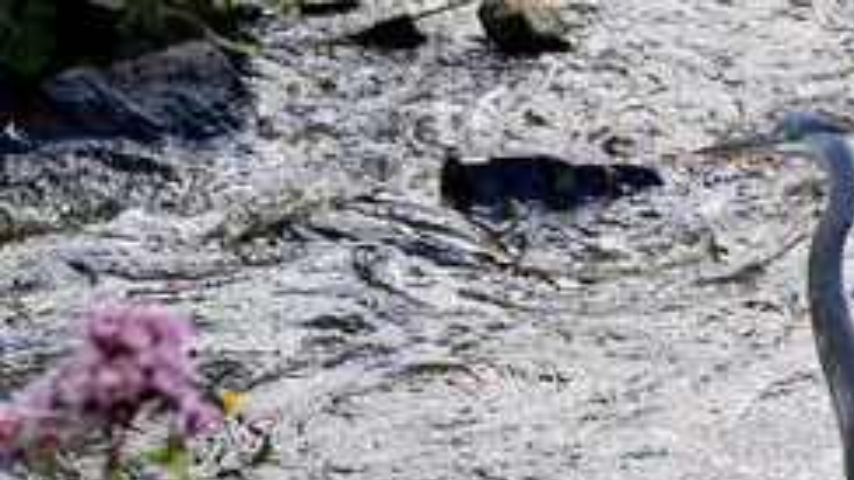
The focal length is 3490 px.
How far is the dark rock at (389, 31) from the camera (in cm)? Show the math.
Opposite edges: (352, 40), (415, 19)
Actual size ≈ 32.1 cm
Size in the image = √((415 - 352)² + (40 - 19)²) = 66 px
Distance = focal length · actual size / size in the image = 3490 · 32.1 / 66 = 1697.4 cm
